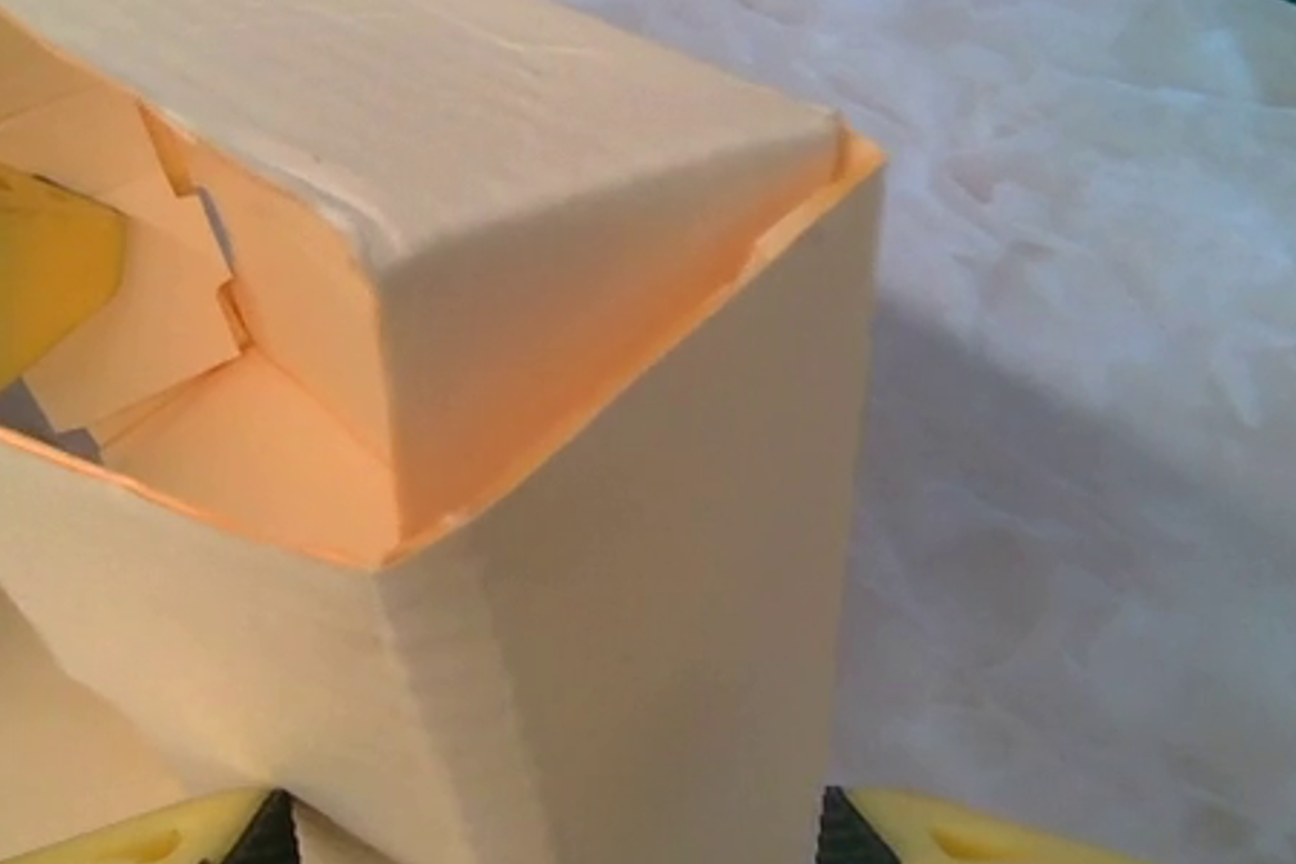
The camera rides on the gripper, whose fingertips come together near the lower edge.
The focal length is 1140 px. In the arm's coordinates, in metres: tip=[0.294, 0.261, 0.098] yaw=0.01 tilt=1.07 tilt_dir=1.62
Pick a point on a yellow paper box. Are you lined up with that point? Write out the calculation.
Yellow paper box: at (453, 542)
Where the gripper would land, going straight down: (561, 846)
Error right in the image ≈ -0.003 m
Error up in the image ≈ 0.006 m
Image right, in the arm's axes = (cos(yaw), sin(yaw)) = (cos(0.01), sin(0.01)) = (1.000, 0.010)
Image up, in the arm's axes = (-sin(yaw), cos(yaw)) = (-0.010, 1.000)
Move = error right × image right + error up × image up = -0.003 × (1.000, 0.010) + 0.006 × (-0.010, 1.000) = (-0.003, 0.006) m
Target = tip + move = (0.294, 0.261) + (-0.003, 0.006) = (0.291, 0.267) m
Length of the move = √((-0.003)² + 0.006²) = 0.007 m
Lined up (within 0.02 m)? 0.007 < 0.02, so yes
